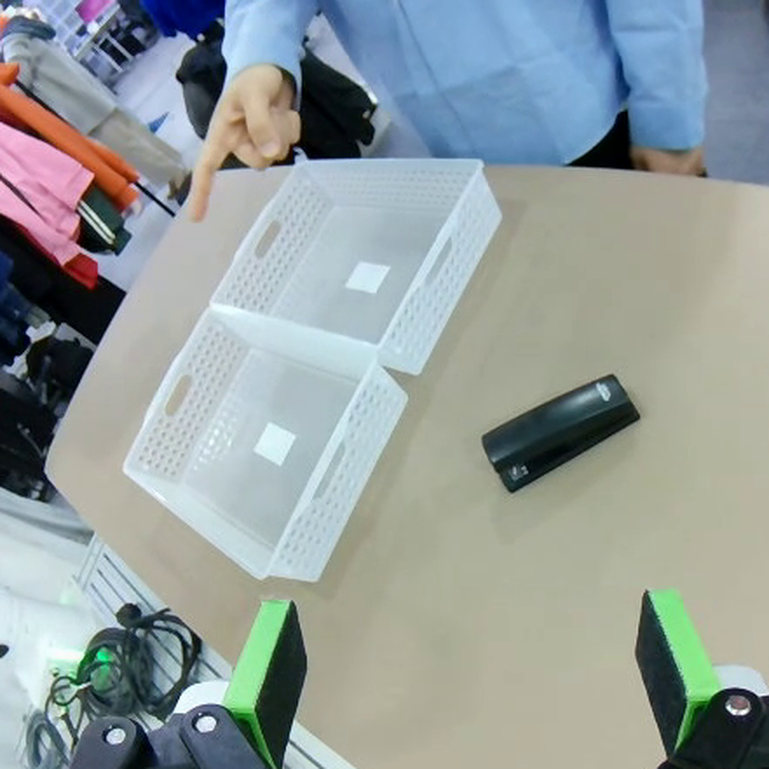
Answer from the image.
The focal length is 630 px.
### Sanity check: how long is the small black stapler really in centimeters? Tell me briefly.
Somewhere around 11.0 cm.

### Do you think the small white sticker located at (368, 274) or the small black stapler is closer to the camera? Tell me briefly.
The small black stapler sits closer.

